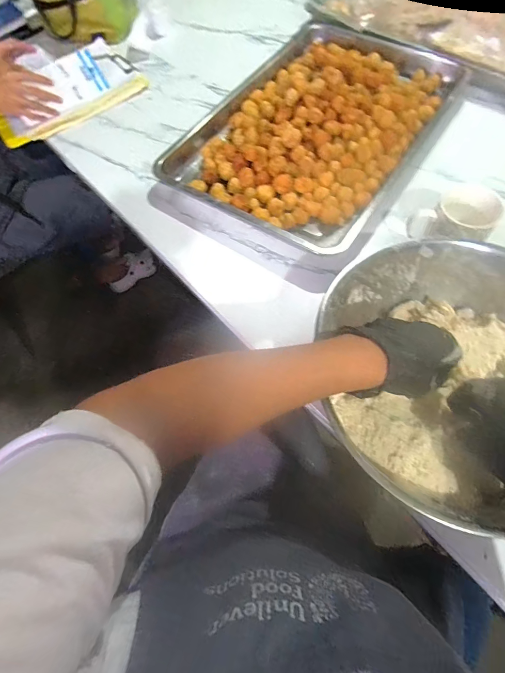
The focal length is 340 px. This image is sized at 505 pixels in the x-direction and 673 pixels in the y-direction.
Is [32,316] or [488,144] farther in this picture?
[32,316]

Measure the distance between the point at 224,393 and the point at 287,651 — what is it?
16.0 cm

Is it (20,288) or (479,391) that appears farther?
(20,288)

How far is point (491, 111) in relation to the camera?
2.278 feet

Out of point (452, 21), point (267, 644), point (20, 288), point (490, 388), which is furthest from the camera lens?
point (20, 288)

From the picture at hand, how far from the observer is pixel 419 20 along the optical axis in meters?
0.756

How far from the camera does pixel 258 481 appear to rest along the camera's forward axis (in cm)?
46.7

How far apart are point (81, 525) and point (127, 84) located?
38.11 inches

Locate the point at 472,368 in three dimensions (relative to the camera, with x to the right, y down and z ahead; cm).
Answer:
(27.1, 4.0, 42.4)

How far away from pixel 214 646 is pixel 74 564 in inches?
3.27

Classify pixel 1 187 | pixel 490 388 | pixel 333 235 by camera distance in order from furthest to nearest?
1. pixel 1 187
2. pixel 333 235
3. pixel 490 388

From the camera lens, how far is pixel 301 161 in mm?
594

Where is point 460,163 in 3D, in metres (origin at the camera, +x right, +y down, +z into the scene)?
(0.398, -0.331, 0.659)

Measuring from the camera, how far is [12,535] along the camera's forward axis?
151mm

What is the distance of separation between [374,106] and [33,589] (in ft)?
2.656

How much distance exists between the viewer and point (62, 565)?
0.504ft

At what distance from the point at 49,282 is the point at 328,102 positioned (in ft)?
3.371

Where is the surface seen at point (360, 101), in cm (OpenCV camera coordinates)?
(20.1, -43.9, 64.2)

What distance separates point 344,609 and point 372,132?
28.86 inches

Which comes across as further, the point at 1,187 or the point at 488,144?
the point at 1,187

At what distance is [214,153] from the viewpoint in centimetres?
65.4

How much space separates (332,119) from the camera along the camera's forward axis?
0.624 metres

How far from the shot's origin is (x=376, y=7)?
0.788 metres
